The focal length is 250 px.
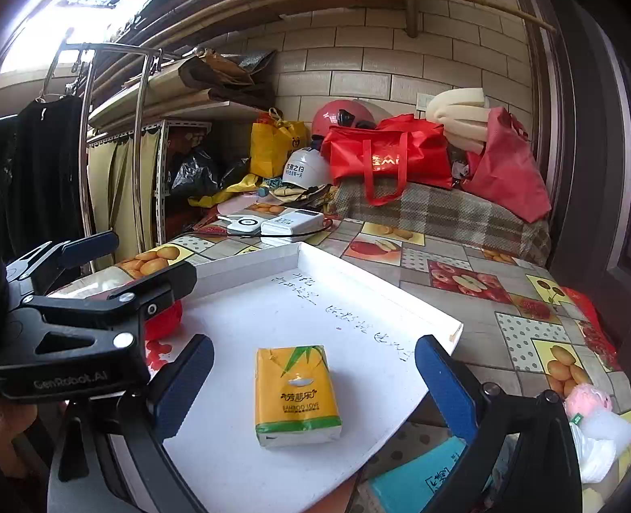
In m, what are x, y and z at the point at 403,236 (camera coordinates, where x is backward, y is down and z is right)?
(-0.578, -0.050, 0.214)

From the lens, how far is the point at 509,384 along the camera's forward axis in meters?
0.173

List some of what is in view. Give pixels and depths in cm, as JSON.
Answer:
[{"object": "tissue pack", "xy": [295, 392], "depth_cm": 14.2}, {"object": "tablecloth", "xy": [470, 282], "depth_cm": 37.5}]

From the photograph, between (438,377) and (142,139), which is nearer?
(438,377)

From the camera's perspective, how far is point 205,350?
0.095 metres

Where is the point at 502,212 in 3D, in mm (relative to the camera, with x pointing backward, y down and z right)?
(-563, -132, 538)

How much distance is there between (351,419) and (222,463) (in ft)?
0.314

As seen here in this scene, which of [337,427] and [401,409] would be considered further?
[401,409]

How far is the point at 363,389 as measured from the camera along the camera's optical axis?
0.179m

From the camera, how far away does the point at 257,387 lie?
146 mm

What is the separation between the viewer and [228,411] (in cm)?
14.5

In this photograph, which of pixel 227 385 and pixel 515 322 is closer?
pixel 227 385

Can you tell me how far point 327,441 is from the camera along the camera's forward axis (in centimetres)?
13.2

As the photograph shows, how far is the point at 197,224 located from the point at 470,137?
3.566 feet

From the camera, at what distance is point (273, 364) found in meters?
0.162

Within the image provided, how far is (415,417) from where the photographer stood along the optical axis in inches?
6.06

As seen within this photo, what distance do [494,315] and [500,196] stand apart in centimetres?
47.0

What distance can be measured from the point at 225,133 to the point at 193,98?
476 mm
